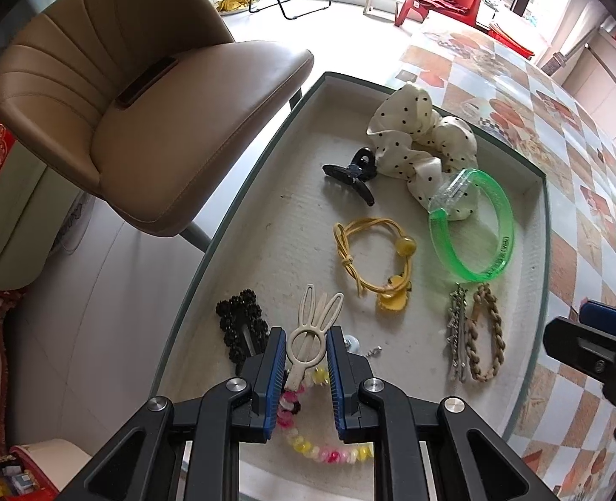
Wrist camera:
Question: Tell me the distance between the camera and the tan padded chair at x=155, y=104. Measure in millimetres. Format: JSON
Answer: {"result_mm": 402}

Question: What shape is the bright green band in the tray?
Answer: A ring

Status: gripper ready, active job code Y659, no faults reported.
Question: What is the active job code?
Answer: Y659

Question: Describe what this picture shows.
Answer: A dark gripper reaches over a pale tray of hair accessories and bracelets on a patterned tablecloth, with a brown chair beside the table.

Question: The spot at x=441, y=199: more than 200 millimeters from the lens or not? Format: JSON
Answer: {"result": false}

